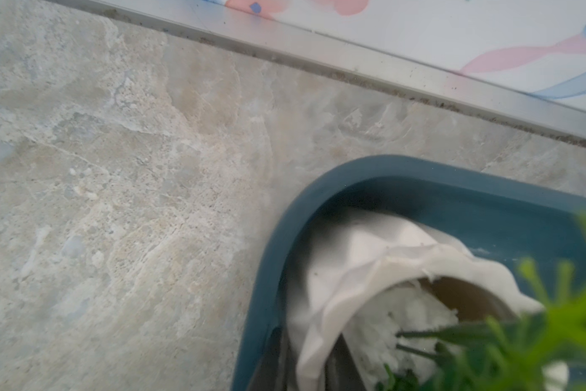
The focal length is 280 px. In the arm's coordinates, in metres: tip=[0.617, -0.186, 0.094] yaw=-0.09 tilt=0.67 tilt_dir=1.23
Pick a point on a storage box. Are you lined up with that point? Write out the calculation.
Storage box: pixel (279, 235)
Spot straight below the gripper: (281, 292)
Error right in the image ≈ -0.009 m
Error up in the image ≈ 0.031 m
Image right, in the arm's axes = (cos(yaw), sin(yaw)) = (cos(-0.09), sin(-0.09)) = (0.996, -0.090)
Image up, in the arm's axes = (-sin(yaw), cos(yaw)) = (0.090, 0.996)
Move = error right * image right + error up * image up = -0.009 * (0.996, -0.090) + 0.031 * (0.090, 0.996) = (-0.006, 0.032) m
New position = tip + move = (0.617, -0.186) + (-0.006, 0.032) = (0.611, -0.154) m
Length of the move = sqrt((-0.006)^2 + 0.032^2) = 0.033 m
Lined up (within 0.02 m)? 0.033 >= 0.02, so no
